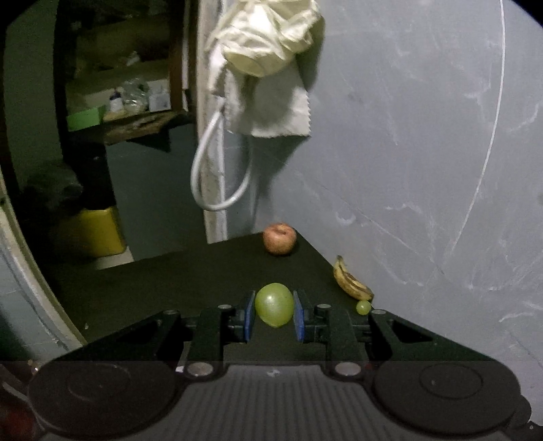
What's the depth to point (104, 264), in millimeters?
roughly 1446 millimeters
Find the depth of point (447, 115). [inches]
roughly 8.8 inches
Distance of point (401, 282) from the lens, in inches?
roughly 13.9 inches
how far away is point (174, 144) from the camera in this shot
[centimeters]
roughly 97.4 centimeters
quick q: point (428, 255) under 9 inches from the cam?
no
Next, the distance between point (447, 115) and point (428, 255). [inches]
roughly 7.4 inches
